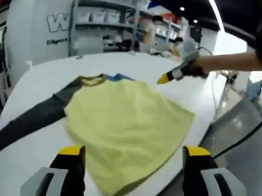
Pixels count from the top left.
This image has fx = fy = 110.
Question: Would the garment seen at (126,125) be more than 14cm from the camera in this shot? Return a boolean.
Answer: true

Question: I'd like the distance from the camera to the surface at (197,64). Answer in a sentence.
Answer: The z-distance from the camera to the surface at (197,64) is 30.6cm.

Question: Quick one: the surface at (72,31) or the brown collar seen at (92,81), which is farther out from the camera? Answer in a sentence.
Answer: Between the brown collar seen at (92,81) and the surface at (72,31), the object deeper in the scene is the surface at (72,31).

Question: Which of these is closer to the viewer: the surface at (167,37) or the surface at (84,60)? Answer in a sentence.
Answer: Between the surface at (84,60) and the surface at (167,37), the nearer to the camera turns out to be the surface at (84,60).

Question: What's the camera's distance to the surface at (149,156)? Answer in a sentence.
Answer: The image puts the surface at (149,156) at a depth of 19.8cm.

